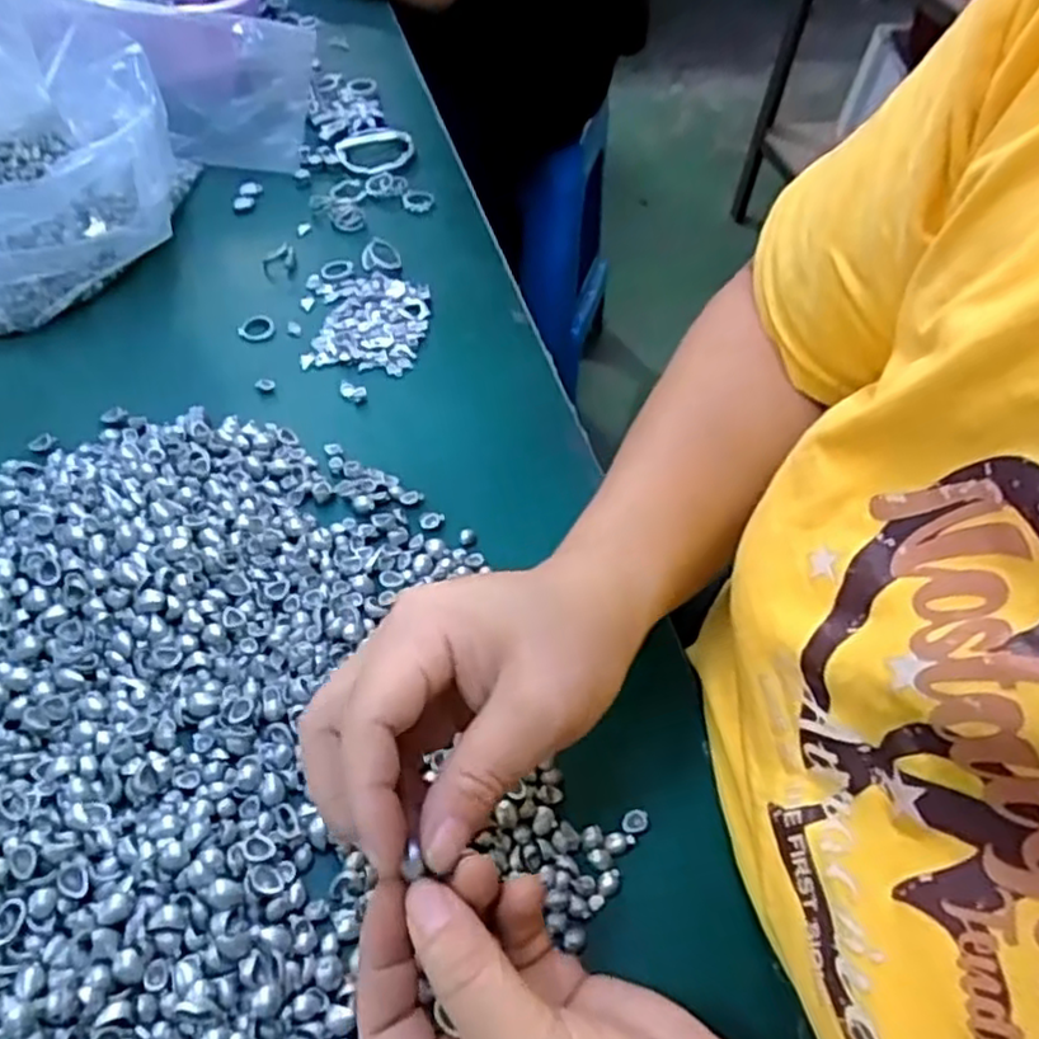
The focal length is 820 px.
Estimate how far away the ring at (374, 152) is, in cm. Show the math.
Opposite edges: (338, 161), (413, 144)
True span ≈ 5.9 cm
Span in pixels = √((413 − 338)² + (161 − 144)²) = 77 px
Depth = focal length × true span ÷ span in pixels = 820 × 5.9 ÷ 77 = 62.8 cm
